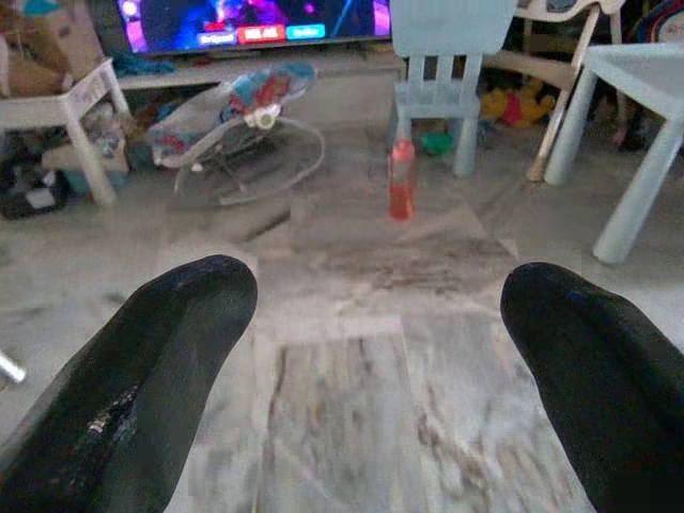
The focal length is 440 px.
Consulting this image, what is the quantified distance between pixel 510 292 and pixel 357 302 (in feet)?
3.450

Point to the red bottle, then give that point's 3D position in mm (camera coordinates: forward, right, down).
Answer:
[403, 181], at (1349, 182, -233)

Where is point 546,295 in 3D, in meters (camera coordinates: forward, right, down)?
(0.085, 0.040, 0.008)

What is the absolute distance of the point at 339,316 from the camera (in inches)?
43.71

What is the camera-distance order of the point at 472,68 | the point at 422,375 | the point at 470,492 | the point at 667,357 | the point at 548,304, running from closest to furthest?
the point at 667,357 → the point at 548,304 → the point at 470,492 → the point at 422,375 → the point at 472,68

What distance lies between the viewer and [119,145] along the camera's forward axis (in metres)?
1.571

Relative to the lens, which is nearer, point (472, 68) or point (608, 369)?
point (608, 369)

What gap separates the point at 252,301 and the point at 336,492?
2.649 ft

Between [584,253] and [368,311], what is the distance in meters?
0.671

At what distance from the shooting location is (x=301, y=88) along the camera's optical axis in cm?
152.1

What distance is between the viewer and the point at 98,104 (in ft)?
5.285

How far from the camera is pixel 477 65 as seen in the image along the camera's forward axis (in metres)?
1.381

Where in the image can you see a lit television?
(251, 20)

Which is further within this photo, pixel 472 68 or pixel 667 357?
pixel 472 68

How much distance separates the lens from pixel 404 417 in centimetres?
89.5

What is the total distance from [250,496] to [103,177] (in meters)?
1.257

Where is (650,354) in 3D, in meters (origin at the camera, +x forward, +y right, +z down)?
(0.063, 0.044, 0.014)

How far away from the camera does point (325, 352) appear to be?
3.366ft

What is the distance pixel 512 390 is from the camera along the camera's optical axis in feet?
3.058
